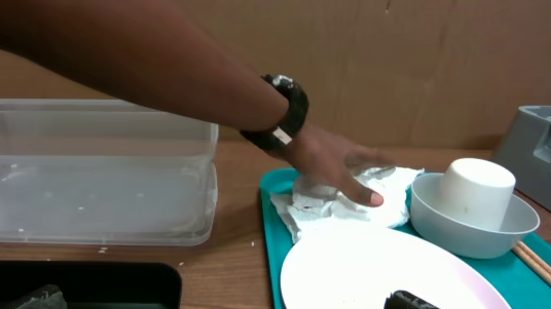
Which way along the image's horizontal axis does the black tray at (121, 296) need to go to meet the white napkin at (316, 206)? Choose left or right.
A: left
B: right

B

The teal tray at (524, 288) stays where it is. Does the white napkin at (316, 206) need to move up or down in the image to get there?
A: up
B: down

B

Would translating the teal tray at (524, 288) in the image's +x direction increase its horizontal distance from the gripper?
A: No
B: Yes

B

hey, in this photo is the white napkin at (316, 206) on the left or right side of the white cup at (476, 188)?
A: left
B: right

A

